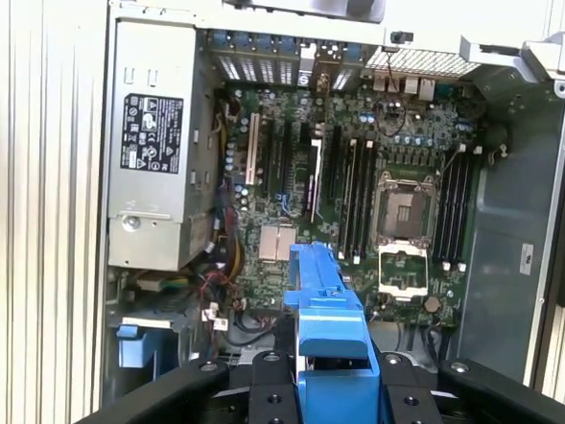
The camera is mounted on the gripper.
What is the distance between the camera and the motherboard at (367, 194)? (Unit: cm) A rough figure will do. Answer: It's about 48 centimeters away.
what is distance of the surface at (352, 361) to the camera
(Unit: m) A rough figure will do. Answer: 0.11 meters or so.
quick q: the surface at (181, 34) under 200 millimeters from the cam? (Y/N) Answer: N
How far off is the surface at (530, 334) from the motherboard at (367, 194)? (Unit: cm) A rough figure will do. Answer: It comes to 23 centimeters.
